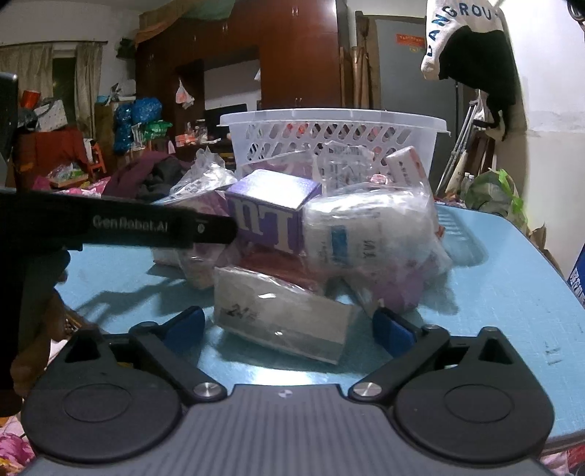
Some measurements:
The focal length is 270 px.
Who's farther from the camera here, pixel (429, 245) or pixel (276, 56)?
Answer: pixel (276, 56)
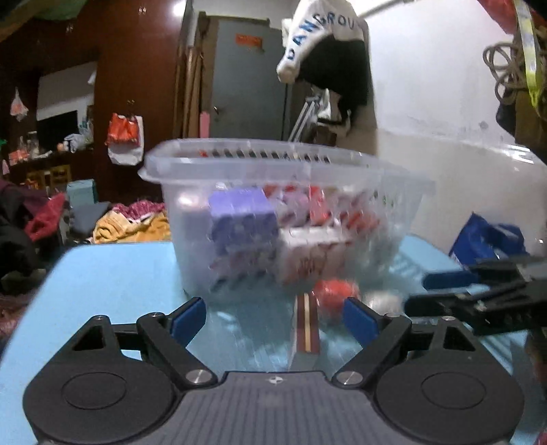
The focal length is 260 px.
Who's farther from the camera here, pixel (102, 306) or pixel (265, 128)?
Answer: pixel (265, 128)
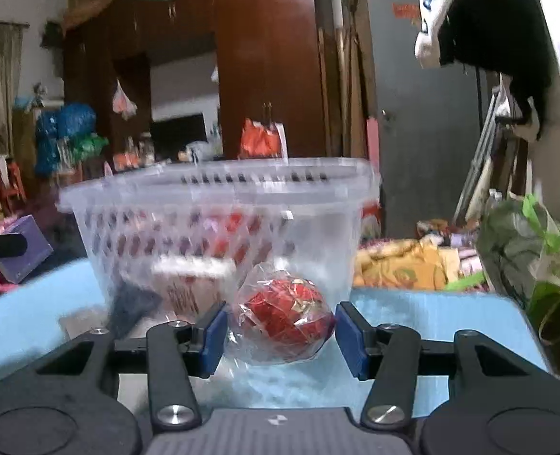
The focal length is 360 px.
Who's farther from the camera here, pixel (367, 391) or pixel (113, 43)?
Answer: pixel (113, 43)
